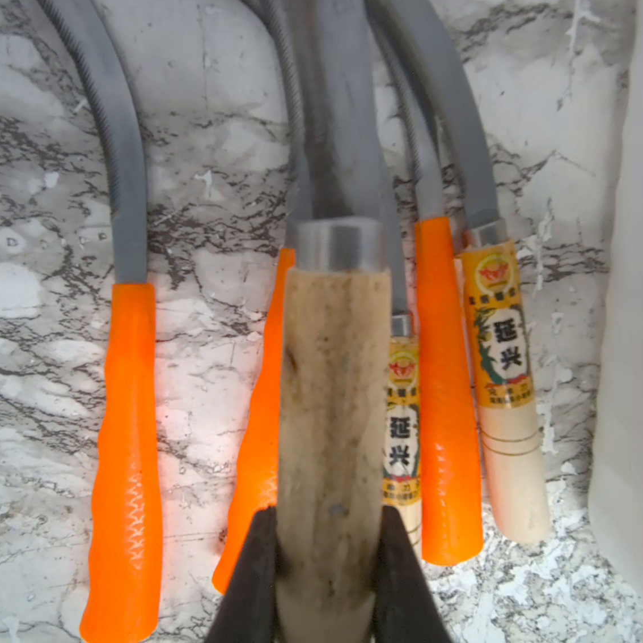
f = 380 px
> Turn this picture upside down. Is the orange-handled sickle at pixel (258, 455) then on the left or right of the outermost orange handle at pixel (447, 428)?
right
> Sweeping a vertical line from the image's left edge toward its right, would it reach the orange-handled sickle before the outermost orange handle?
yes
